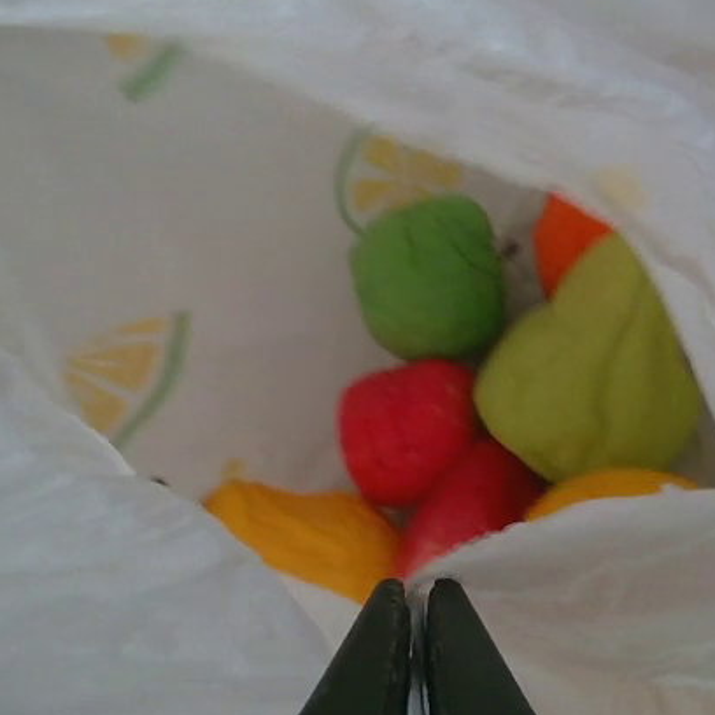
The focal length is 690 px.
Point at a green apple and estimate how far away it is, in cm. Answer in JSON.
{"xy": [426, 277], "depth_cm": 26.8}
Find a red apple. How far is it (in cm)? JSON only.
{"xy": [470, 502], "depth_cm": 23.5}
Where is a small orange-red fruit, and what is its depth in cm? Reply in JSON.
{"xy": [566, 239], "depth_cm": 24.1}
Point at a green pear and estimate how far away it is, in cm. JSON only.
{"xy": [589, 367], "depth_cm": 21.7}
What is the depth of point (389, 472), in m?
0.262
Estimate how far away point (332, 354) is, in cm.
34.1
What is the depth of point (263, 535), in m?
0.255
